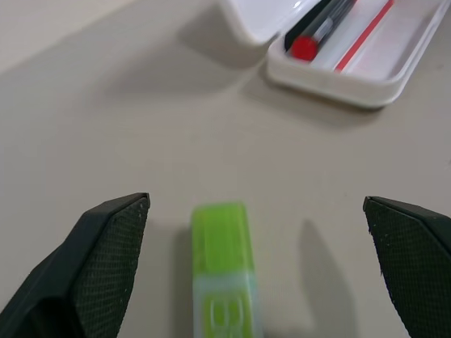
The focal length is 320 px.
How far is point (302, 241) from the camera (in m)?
0.138
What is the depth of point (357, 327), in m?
0.113
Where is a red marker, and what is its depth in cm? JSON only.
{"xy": [305, 48], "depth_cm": 20.3}
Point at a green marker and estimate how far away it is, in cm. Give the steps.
Location: (229, 333)
Endpoints: (193, 292), (256, 290)
Size in pixels = √((256 - 193)² + (292 - 290)²) = 63 px
Real size ≈ 2.2 cm
Depth = focal length · real size / size in pixels = 320 · 2.2 / 63 = 11.2 cm
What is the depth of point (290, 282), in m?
0.128
